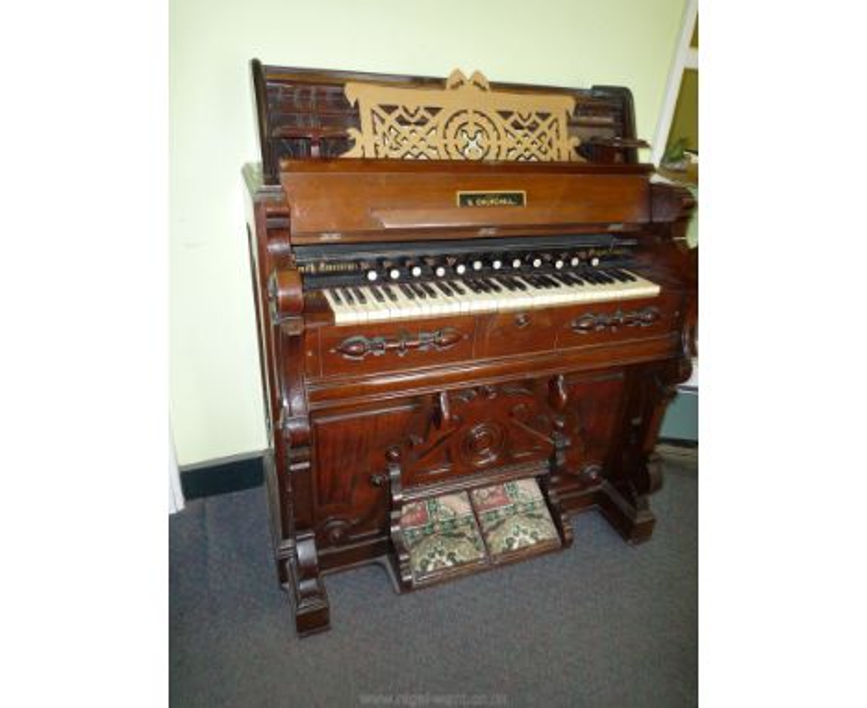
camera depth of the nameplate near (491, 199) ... 137.2cm
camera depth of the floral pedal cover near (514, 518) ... 174.7cm
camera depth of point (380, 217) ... 130.1cm
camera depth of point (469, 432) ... 164.1cm
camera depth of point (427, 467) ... 165.2cm
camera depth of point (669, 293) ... 147.3cm
